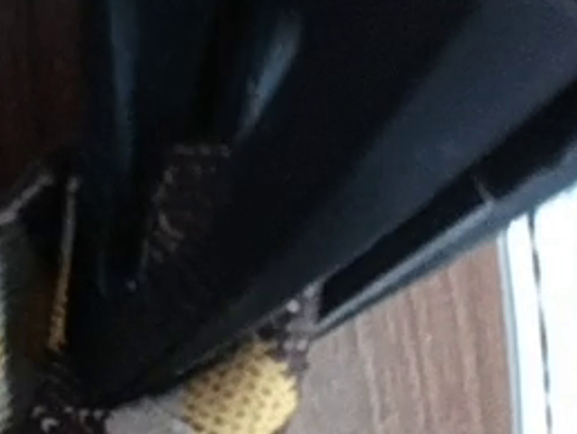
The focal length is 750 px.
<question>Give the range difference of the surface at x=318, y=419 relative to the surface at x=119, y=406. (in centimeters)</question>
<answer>~6 centimetres.</answer>
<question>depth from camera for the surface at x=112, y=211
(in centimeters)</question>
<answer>~9 centimetres.</answer>
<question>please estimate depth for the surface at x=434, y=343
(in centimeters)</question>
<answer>~17 centimetres.</answer>
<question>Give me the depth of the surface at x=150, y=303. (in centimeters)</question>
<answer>~8 centimetres.</answer>
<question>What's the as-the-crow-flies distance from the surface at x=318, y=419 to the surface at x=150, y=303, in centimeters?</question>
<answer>~7 centimetres.</answer>
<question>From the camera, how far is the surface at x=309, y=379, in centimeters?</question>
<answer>~14 centimetres.</answer>
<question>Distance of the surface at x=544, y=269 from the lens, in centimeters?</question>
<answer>~21 centimetres.</answer>
